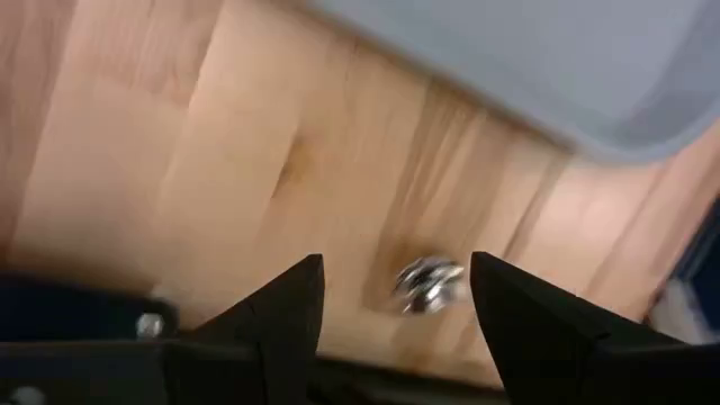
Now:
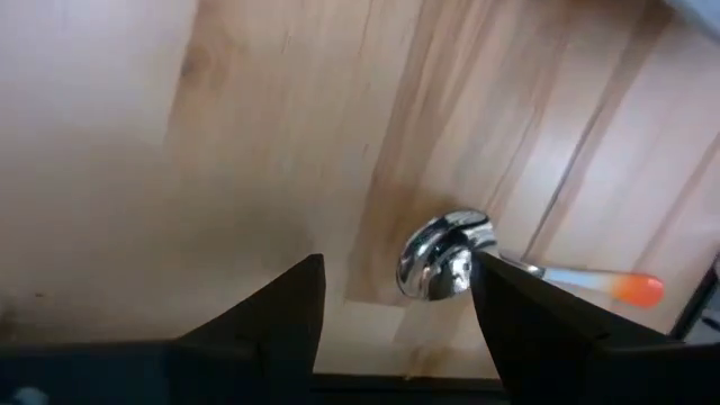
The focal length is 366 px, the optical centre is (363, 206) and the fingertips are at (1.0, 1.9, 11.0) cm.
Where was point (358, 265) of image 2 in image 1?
[368, 288]
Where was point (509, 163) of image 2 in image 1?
[472, 226]
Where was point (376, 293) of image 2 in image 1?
[378, 308]
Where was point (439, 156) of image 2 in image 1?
[424, 222]
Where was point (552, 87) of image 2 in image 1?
[500, 181]
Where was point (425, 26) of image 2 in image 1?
[416, 147]
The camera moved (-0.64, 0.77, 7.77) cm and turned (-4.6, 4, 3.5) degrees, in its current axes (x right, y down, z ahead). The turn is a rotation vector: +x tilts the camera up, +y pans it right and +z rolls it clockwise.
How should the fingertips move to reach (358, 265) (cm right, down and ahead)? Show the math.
Match in image 1: (368, 288)
Lens distortion: small, but the shift is too small to rely on once the turn is undone
Depth by eye ≈ 13.2 cm
Right of the camera = (x - centre x) · depth / focal length = (358 - 363) · 13.2 / 366 = -0.2 cm
Down from the camera = (y - centre y) · depth / focal length = (265 - 206) · 13.2 / 366 = 2.1 cm
From the fingertips = (right, down, depth) - fingertips = (-0.2, 2.1, 13.2) - (1.0, 1.9, 11.0) = (-1.2, 0.2, 2.2) cm
If I closed now, would that point be between the fingertips? no
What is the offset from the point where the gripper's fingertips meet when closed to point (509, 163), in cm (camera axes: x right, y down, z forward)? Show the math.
Match in image 1: (472, 226)
Lens distortion: small
Without the rotation = (472, 226) rotated by (4.6, -4, -3.5) degrees = (445, 191)
Disparity in x = 445 - 509 = -64 px
Pixels from centre = 445 - 363 = 82 px
Depth = (focal length · move right - pixels from centre · move ahead) / disparity = (366 · (-0.64) - 82 · 7.77) / (-64) = (-234.24 - 637.14) / (-64) = -871.38 / (-64) = 13.6 cm
Right of the camera = (x - centre x) · depth / focal length = (509 - 363) · 13.6 / 366 = 5.4 cm
Down from the camera = (y - centre y) · depth / focal length = (163 - 206) · 13.6 / 366 = -1.6 cm
From the fingertips = (right, down, depth) - fingertips = (5.4, -1.6, 13.6) - (1.0, 1.9, 11.0) = (4.4, -3.5, 2.6) cm
If I closed now, would that point be between the fingertips? no
